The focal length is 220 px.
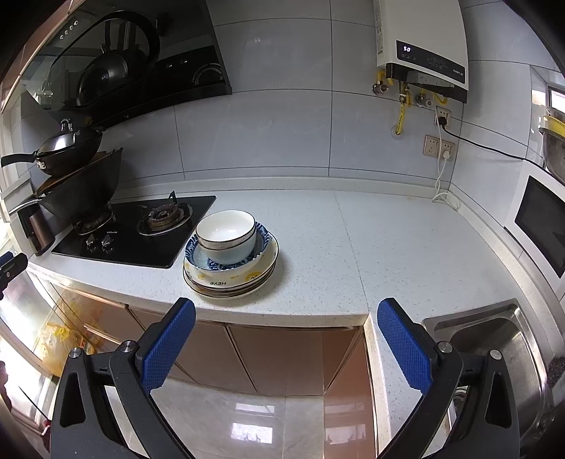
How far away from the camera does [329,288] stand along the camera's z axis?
1.367 ft

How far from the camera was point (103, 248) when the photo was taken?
52.1cm

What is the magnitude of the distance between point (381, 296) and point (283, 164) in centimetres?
58.6

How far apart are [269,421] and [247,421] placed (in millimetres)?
100

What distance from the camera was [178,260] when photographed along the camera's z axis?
19.20 inches

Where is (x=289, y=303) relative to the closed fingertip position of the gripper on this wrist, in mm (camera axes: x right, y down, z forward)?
(10, 85, 261)

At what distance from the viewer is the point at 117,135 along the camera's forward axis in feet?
2.250

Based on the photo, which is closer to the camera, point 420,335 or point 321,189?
point 420,335

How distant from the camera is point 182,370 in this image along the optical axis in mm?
692

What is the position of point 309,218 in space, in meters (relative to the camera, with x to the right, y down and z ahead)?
(0.074, -0.056, 0.637)

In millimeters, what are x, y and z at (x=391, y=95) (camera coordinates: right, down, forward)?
(386, -511, 591)

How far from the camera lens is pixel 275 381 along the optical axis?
0.662m

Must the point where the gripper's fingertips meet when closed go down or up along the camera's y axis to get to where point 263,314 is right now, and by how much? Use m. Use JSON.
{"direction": "down", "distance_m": 0.102}

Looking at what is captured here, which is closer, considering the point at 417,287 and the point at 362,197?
the point at 417,287

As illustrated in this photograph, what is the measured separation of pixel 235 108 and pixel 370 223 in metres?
0.597

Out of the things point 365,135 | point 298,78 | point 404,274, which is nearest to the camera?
point 404,274

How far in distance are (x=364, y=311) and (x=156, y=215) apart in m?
0.664

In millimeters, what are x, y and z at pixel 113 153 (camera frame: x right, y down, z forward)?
(-606, -299, 551)

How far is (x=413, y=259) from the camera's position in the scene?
1.563 ft

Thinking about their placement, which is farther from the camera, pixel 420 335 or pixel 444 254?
pixel 444 254

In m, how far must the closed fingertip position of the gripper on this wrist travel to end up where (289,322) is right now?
0.279

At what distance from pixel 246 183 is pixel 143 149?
1.632 ft

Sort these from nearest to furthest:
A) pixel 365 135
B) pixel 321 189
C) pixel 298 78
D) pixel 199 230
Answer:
pixel 199 230
pixel 298 78
pixel 365 135
pixel 321 189

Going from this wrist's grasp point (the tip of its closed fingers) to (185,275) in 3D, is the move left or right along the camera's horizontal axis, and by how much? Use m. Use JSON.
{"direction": "left", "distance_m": 0.197}

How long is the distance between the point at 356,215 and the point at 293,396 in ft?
2.833

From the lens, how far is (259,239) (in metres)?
0.427

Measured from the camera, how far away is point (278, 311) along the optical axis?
37.4cm
